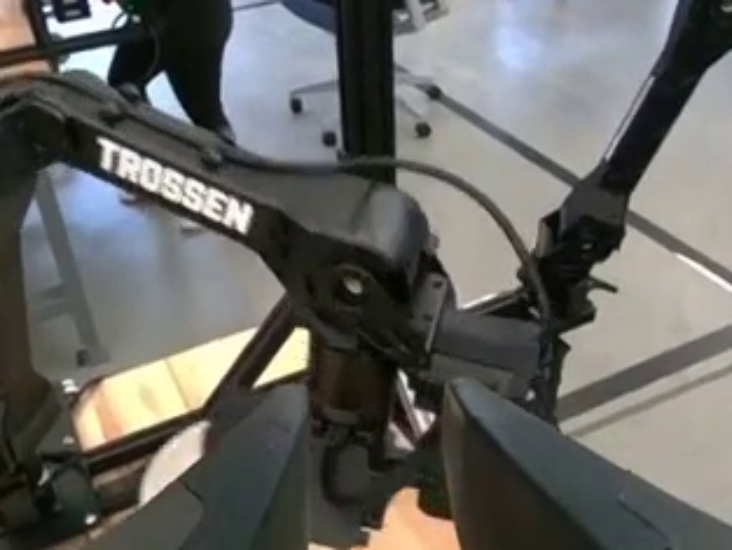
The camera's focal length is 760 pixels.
Please tell me the depth of the spot at pixel (x=562, y=190) as seen from the camera.
[A] 2.89m [B] 6.35m
A
Verify: the spot at pixel (x=195, y=377) has smaller depth from the camera than the spot at pixel (x=655, y=214).
[A] Yes [B] No
A
From the camera's viewpoint, is the spot at pixel (x=174, y=15) closer in than the spot at pixel (x=155, y=275)?
[A] No [B] Yes
B
What depth does the camera see the spot at pixel (x=253, y=469) at?
[A] 0.08m [B] 0.13m
A
Find the depth of the spot at pixel (x=728, y=347).
[A] 8.09m [B] 2.14m [C] 4.16m [D] 15.72m
B
Now find how far the spot at pixel (x=655, y=214) is from the spot at pixel (x=195, y=377).
[A] 4.07m [B] 2.25m
B
